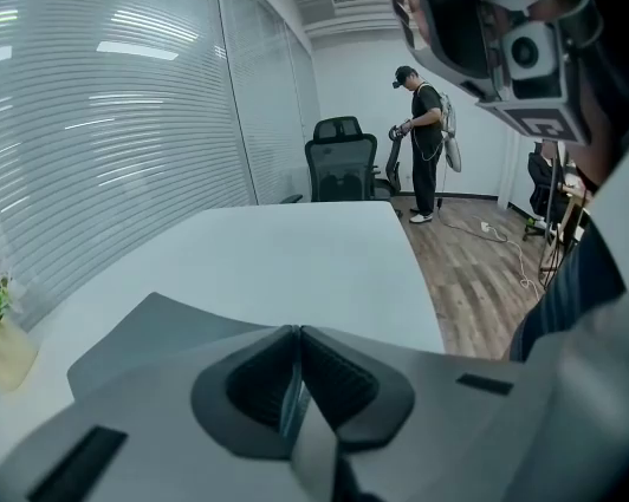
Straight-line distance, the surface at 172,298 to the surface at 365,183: 48.8 in.
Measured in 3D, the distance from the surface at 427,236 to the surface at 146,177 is 83.2 in.
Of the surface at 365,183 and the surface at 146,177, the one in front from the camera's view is the surface at 146,177.
